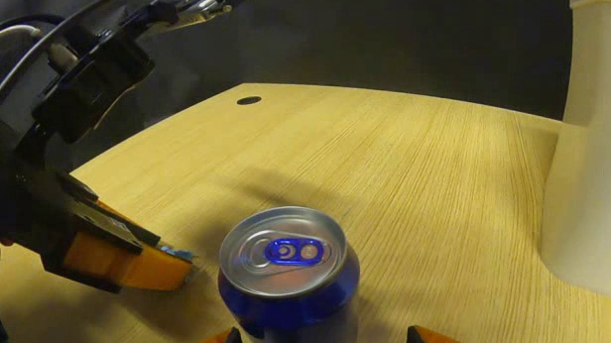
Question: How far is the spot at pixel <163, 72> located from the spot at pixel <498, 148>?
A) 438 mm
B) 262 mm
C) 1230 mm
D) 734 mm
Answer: D

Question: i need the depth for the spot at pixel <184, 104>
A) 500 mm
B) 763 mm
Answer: B

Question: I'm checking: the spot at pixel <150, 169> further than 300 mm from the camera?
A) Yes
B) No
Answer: A

